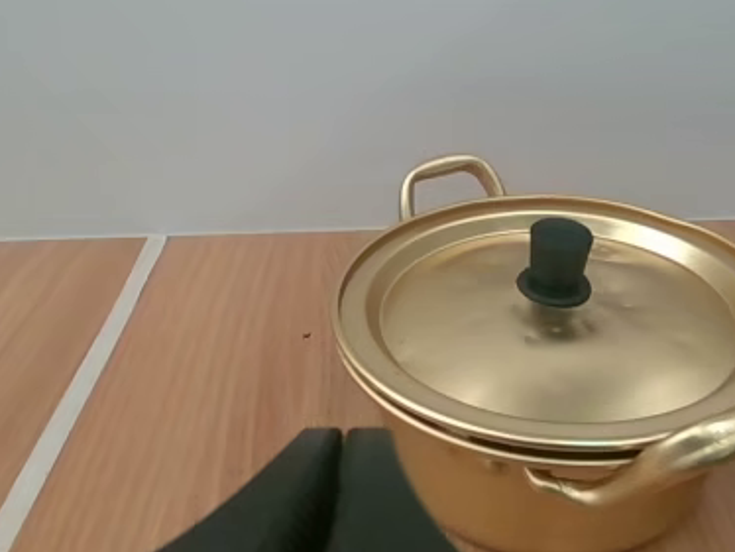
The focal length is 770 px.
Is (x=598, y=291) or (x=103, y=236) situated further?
(x=103, y=236)

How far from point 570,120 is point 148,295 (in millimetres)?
274

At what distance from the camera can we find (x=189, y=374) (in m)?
0.383

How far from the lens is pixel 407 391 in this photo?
248 millimetres

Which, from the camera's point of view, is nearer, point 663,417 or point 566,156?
point 663,417

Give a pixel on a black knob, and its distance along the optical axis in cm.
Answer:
[555,258], 27.0 cm

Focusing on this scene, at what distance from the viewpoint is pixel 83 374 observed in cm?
38.9

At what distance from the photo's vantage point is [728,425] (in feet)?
0.636

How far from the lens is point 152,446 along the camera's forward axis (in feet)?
1.114

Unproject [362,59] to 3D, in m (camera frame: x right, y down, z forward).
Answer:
(-0.002, -0.127, 0.449)

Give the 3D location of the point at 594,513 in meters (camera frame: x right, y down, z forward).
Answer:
(0.074, 0.078, 0.246)

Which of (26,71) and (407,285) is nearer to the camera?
(407,285)

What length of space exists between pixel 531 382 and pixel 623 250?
107mm

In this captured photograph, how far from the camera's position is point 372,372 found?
25.8cm

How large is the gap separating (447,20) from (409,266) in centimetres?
18.0

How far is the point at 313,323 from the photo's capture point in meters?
0.416

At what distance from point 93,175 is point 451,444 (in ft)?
1.137

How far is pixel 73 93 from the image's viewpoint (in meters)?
0.467

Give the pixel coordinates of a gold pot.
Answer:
(565, 389)
